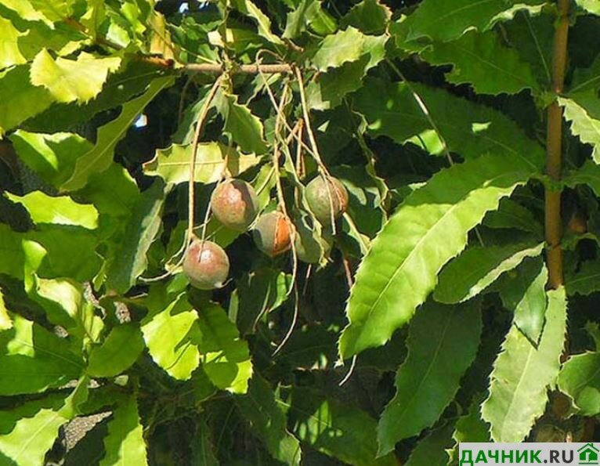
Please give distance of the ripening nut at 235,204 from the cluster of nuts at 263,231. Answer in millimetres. 27
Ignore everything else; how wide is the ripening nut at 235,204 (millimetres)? 25
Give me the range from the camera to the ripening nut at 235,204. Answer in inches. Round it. 31
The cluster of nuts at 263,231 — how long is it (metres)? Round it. 0.10
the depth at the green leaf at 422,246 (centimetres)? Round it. 79
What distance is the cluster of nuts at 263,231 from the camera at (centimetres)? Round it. 80
